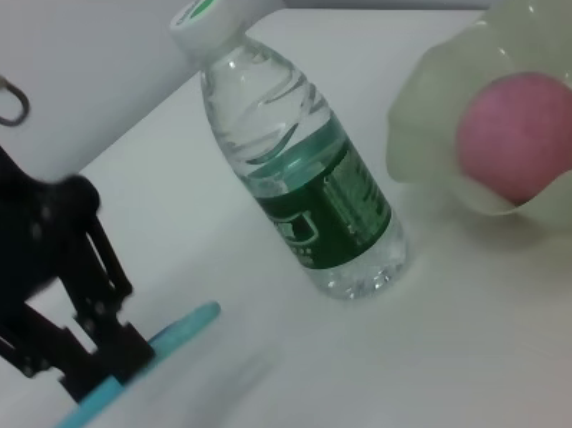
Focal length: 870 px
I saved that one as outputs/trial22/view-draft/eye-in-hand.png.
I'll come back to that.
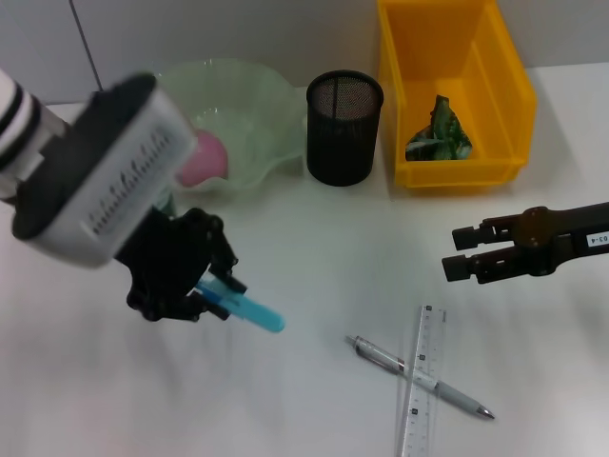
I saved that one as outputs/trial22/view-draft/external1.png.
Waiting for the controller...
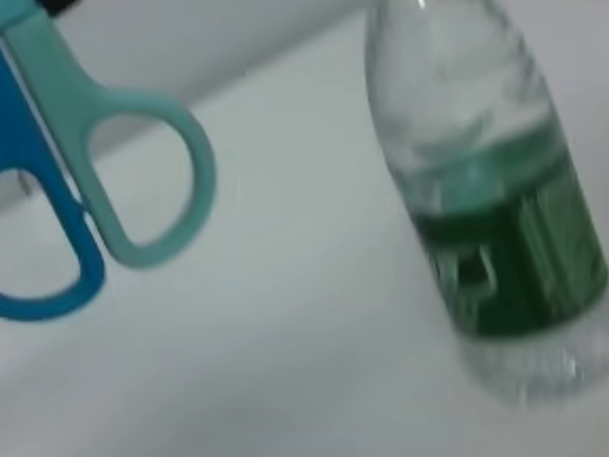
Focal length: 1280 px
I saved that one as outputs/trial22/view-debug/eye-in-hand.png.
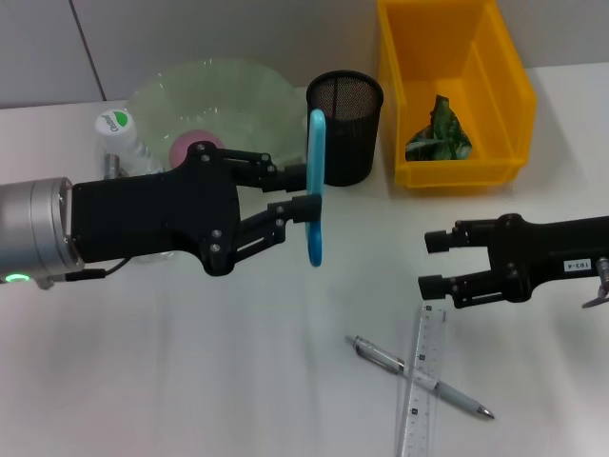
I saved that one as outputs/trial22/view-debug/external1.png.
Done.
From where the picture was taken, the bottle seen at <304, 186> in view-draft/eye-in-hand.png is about 17 inches away.
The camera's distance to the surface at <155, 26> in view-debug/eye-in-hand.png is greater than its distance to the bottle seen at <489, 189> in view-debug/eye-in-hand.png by 19 inches.
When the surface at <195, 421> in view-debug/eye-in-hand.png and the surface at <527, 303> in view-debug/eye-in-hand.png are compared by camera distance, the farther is the surface at <195, 421> in view-debug/eye-in-hand.png.
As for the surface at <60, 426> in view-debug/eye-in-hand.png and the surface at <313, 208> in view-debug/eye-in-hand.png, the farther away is the surface at <313, 208> in view-debug/eye-in-hand.png.
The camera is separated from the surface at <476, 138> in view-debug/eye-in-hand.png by 16 inches.
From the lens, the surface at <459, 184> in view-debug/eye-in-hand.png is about 17 inches away.
